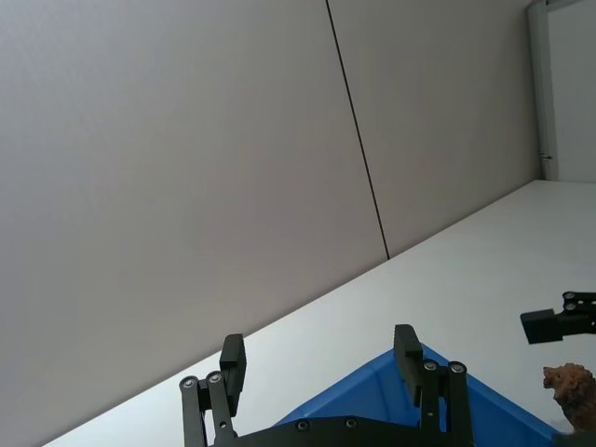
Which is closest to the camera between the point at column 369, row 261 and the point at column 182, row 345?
the point at column 182, row 345
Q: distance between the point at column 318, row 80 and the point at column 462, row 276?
0.362 meters
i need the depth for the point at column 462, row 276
0.545 meters
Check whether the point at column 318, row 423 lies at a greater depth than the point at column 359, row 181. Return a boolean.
false
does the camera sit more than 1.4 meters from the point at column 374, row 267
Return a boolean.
false
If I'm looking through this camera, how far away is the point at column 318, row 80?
0.545 meters
